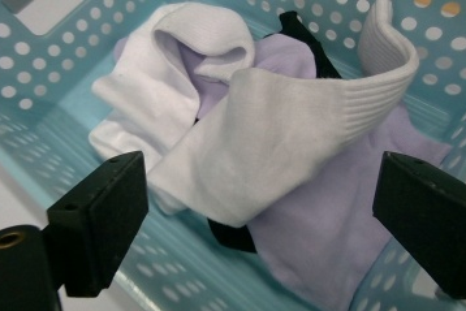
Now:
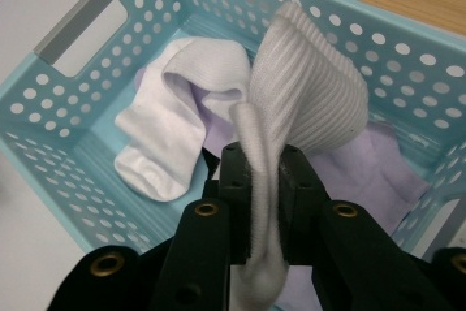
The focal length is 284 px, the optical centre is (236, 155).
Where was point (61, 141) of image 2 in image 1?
[21, 113]
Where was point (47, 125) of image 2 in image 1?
[4, 91]
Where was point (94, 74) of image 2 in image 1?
[67, 37]
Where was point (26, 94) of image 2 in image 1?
out of view
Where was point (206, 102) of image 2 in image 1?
[200, 69]
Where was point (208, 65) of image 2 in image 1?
[204, 28]
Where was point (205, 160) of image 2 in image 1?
hidden
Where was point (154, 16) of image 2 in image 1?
out of view
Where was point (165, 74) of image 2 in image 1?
[156, 33]
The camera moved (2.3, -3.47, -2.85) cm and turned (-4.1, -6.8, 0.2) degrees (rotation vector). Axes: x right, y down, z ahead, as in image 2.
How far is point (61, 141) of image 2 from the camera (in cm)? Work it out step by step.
Match in image 1: (21, 113)
Lens distortion: small
With the camera's turn undone = (21, 113) rotated by (4.1, 6.8, -0.2) degrees = (67, 97)
Shift in y = 97 − 141 = -44 px
Pixels from centre = 97 − 155 = -58 px
Depth = (focal length × move down − pixels from centre × move ahead) / shift = (284 × (-3.47) − (-58) × (-2.85)) / (-44) = (-985.48 − 165.3) / (-44) = -1150.78 / (-44) = 26.2 cm
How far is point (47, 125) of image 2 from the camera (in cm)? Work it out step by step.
Match in image 1: (4, 91)
Lens distortion: small
With the camera's turn undone = (4, 91) rotated by (4.1, 6.8, -0.2) degrees = (52, 76)
Shift in y = 76 − 125 = -49 px
Pixels from centre = 76 − 155 = -79 px
Depth = (focal length × move down − pixels from centre × move ahead) / shift = (284 × (-3.47) − (-79) × (-2.85)) / (-49) = (-985.48 − 225.15) / (-49) = -1210.63 / (-49) = 24.7 cm
